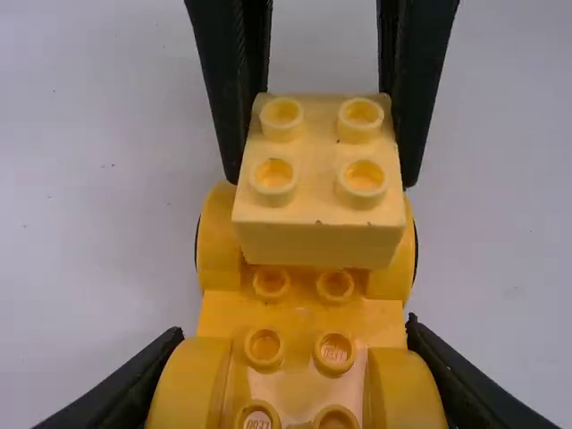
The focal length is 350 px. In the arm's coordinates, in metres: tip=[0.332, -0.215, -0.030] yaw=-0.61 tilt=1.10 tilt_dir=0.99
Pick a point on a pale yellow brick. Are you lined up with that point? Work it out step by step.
Pale yellow brick: pixel (317, 147)
Going straight down, the gripper lands at: (295, 344)
Error right in the image ~ 0.008 m
Error up in the image ~ 0.027 m
Image right, in the arm's axes = (cos(yaw), sin(yaw)) = (cos(-0.61), sin(-0.61)) = (0.820, -0.573)
Image up, in the arm's axes = (-sin(yaw), cos(yaw)) = (0.573, 0.820)
Move = error right * image right + error up * image up = 0.008 * (0.820, -0.573) + 0.027 * (0.573, 0.820) = (0.022, 0.018) m
Goal = tip + move = (0.332, -0.215) + (0.022, 0.018) = (0.354, -0.197) m
Distance to move = sqrt(0.022**2 + 0.018**2) = 0.028 m
Lined up (within 0.02 m)? 0.028 >= 0.02, so no
